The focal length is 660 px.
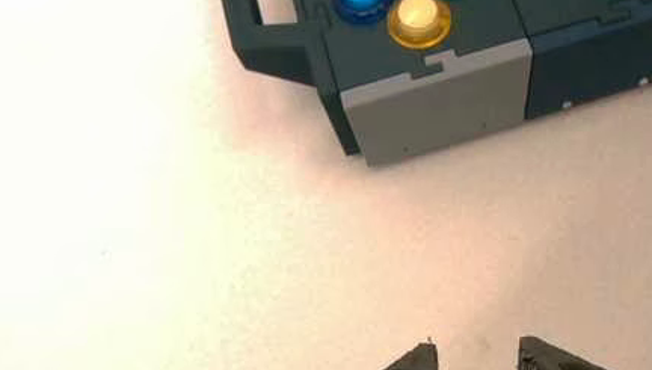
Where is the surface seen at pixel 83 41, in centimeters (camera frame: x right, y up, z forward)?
(-16.3, 9.7, 49.5)

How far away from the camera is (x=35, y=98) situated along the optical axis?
485 millimetres

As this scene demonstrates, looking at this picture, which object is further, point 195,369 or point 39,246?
point 39,246

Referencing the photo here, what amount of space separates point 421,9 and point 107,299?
25.4 centimetres

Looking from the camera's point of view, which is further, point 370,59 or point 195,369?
point 195,369

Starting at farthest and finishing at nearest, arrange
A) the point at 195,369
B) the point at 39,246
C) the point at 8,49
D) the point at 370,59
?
1. the point at 8,49
2. the point at 39,246
3. the point at 195,369
4. the point at 370,59

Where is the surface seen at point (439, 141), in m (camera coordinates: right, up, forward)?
(0.069, 0.026, 0.395)

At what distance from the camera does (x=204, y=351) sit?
0.394m

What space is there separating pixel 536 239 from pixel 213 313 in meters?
0.198

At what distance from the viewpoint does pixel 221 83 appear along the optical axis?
460 mm

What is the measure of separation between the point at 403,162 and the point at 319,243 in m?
0.073

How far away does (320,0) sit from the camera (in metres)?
0.364

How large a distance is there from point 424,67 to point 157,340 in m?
0.224

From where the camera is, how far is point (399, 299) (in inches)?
14.98

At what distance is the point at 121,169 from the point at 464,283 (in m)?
0.233

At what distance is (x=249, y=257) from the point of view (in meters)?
0.411

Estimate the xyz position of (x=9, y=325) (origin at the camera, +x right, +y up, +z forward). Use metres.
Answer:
(-0.190, -0.087, 0.426)

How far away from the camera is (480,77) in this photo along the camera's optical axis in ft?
1.113

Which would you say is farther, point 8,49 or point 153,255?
point 8,49

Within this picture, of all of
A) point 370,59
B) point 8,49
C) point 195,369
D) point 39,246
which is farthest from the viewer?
point 8,49

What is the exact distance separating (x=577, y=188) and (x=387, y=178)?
0.117 metres

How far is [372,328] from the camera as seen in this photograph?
37.8 centimetres

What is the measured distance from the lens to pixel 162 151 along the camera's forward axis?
0.450 m
